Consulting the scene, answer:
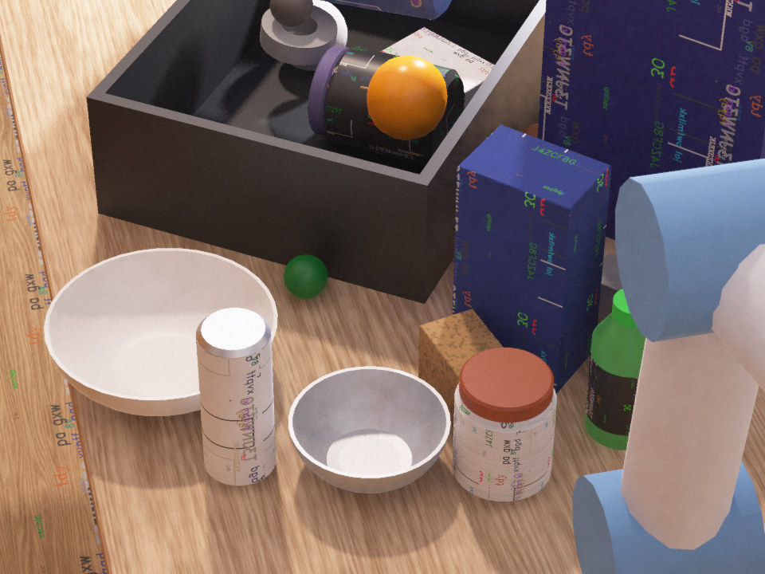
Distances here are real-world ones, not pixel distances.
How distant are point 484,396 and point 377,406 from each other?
132 mm

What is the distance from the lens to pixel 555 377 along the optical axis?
1.662 m

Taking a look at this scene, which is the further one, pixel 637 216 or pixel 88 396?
pixel 88 396

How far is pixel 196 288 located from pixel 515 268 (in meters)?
0.272

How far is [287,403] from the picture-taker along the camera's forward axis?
166.4cm

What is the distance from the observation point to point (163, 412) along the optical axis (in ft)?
5.274

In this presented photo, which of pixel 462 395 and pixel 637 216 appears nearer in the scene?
pixel 637 216

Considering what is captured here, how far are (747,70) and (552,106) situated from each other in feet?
0.629

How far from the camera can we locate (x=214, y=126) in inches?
68.40

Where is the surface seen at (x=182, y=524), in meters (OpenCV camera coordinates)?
(-0.144, 0.172, 1.565)

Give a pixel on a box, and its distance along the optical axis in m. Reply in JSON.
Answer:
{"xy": [531, 245], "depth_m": 1.598}

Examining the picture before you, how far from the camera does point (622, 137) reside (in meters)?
1.752

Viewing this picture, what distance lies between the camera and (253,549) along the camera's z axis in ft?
5.074

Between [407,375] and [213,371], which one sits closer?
[213,371]

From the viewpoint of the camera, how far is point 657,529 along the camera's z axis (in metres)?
1.301

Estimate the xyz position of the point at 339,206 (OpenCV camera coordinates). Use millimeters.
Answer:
(-35, -64, 1729)

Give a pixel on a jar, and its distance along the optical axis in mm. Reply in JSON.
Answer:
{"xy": [504, 424], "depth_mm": 1532}

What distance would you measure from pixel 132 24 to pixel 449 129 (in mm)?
369

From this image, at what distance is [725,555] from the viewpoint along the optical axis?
131.6 cm
